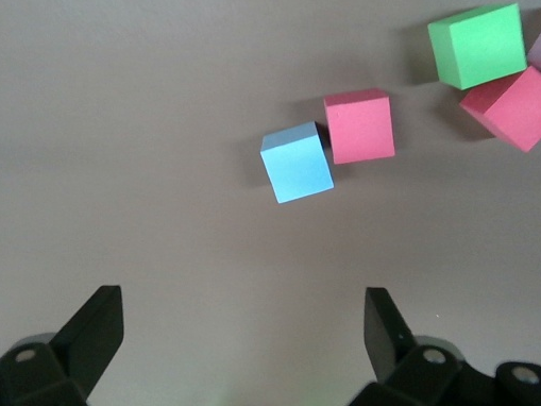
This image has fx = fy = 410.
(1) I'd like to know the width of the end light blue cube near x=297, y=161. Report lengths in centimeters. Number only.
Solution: 6.1
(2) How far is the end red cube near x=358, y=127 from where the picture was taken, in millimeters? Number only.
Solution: 406
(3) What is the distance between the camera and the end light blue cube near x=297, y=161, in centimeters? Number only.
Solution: 41.6
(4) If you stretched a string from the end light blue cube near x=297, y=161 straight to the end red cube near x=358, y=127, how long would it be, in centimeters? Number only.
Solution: 7.0
